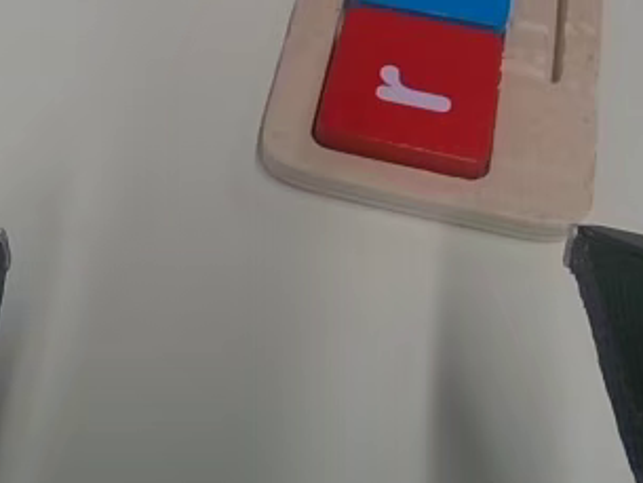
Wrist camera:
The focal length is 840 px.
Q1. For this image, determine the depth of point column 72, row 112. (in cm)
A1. The camera is 15 centimeters from point column 72, row 112.

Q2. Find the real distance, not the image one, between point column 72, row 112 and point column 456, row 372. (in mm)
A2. Around 82 millimeters.

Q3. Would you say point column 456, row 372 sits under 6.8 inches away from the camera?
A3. yes

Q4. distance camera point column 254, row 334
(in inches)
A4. Depth: 5 inches.

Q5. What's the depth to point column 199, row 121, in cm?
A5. That's 15 centimeters.

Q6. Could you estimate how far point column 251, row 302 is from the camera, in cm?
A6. About 14 centimeters.

